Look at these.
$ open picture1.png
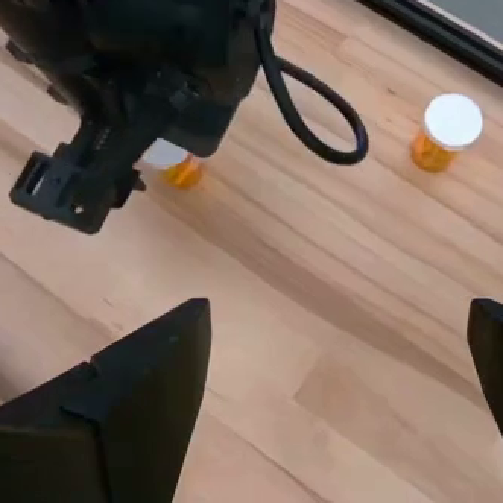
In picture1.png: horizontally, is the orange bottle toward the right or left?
right

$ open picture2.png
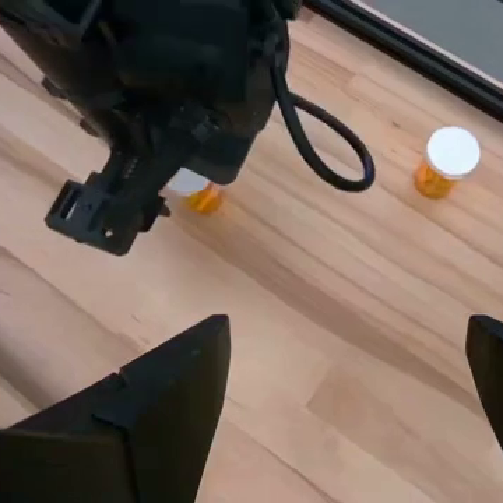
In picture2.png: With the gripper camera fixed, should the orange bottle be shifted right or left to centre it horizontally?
left

